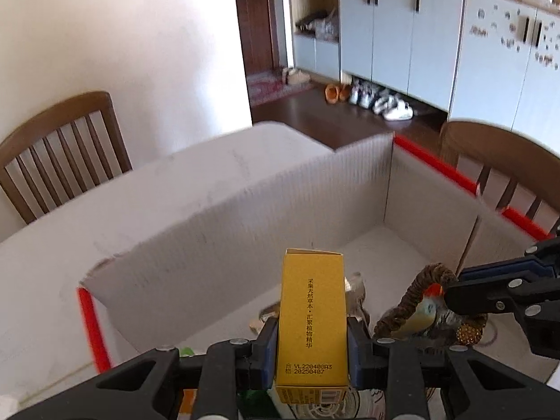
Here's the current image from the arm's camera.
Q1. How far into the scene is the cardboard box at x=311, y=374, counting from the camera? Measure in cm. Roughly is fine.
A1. 12 cm, roughly.

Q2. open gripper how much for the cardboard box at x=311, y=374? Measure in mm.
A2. Looks like 28 mm.

